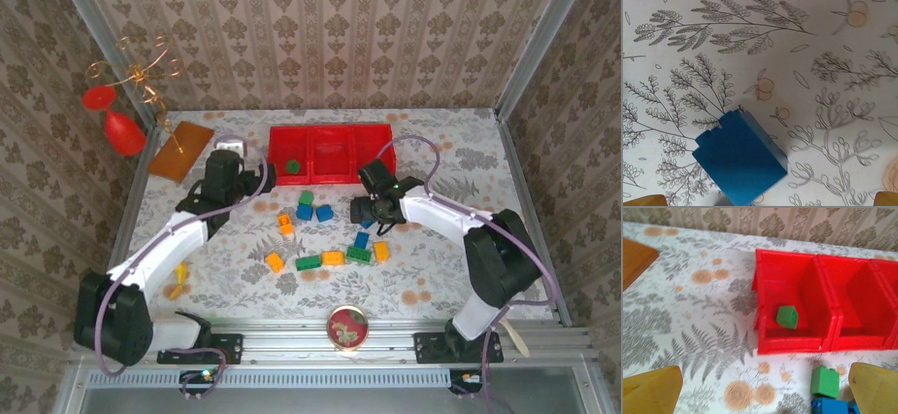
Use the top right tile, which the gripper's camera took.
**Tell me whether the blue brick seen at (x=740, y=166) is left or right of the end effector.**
left

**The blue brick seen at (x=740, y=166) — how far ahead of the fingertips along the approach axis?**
2.6 centimetres

